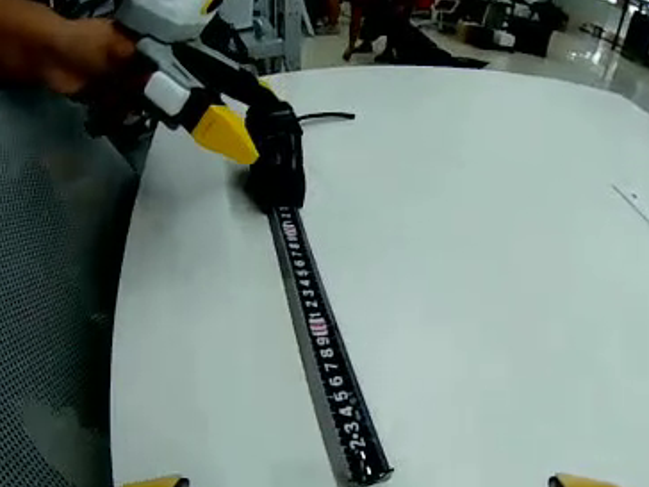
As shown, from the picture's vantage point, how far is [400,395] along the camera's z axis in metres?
0.210

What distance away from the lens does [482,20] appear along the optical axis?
396.0cm

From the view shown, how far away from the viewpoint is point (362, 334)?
243 millimetres

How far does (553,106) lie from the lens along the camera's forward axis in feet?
1.962

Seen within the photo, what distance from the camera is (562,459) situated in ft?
0.549

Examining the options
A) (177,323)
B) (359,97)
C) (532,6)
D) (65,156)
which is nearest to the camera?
(177,323)

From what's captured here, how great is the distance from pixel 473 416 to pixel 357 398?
0.073 m

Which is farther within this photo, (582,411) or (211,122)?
(211,122)

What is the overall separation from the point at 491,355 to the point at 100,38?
0.394 meters

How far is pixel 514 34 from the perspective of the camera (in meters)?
3.909

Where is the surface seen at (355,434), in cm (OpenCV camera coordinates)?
(1.5, 10.0, 18.0)

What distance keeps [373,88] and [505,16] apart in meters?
4.787

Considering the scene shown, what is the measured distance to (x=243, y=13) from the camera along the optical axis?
1.130 m

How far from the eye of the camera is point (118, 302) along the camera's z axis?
27.0 centimetres

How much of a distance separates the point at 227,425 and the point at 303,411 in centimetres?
4.7

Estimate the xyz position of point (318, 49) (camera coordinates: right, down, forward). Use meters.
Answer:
(-0.118, -2.021, 3.541)

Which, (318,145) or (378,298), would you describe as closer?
(378,298)

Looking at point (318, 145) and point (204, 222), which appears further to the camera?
point (318, 145)

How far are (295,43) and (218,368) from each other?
104.9 cm

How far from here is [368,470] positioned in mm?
164

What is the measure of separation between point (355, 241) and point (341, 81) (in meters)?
0.408

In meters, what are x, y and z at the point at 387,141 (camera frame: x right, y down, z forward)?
(0.073, -0.124, 0.438)

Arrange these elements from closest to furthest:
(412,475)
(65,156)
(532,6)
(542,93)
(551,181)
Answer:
(412,475), (65,156), (551,181), (542,93), (532,6)
